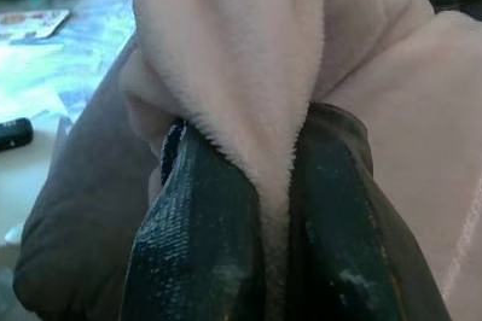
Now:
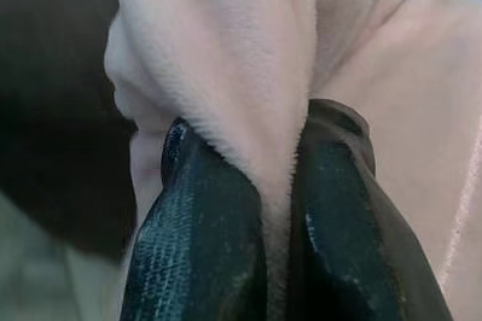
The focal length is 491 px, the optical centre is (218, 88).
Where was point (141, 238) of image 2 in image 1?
on the gripper
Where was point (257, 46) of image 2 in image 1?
moved
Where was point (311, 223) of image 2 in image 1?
on the gripper
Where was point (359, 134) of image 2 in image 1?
on the gripper
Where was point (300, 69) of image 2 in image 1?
moved
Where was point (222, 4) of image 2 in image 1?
moved
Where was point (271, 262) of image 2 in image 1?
on the gripper
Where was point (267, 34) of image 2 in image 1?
moved
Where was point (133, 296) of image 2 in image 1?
on the gripper
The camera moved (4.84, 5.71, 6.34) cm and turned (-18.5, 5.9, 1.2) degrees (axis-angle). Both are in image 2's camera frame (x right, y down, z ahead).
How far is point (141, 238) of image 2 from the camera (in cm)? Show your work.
Same point in image 1: it moves with the camera, so can't triangulate
Depth ≈ 5.9 cm
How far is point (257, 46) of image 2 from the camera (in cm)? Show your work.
Same point in image 1: it moved, so can't triangulate
Depth ≈ 7.2 cm
